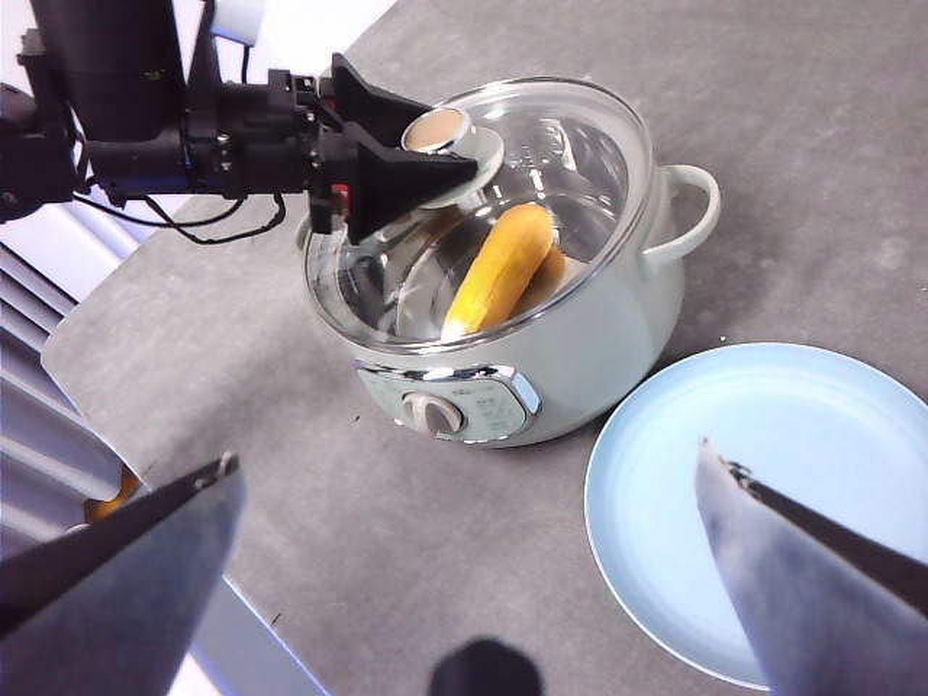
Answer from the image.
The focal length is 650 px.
**Question:** need to line the fingers up with the corn @ 519,239, which way, left or right?
**Answer:** right

**Question:** Should you shift left or right to be lined up with the light-blue plate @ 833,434?
**Answer:** right

**Question:** how far ahead along the gripper direction is the light-blue plate
**Answer:** approx. 22.5cm

**Question:** From the tips of the fingers, how far forward along the approach axis is the corn @ 519,239?
**Answer:** approx. 33.7cm

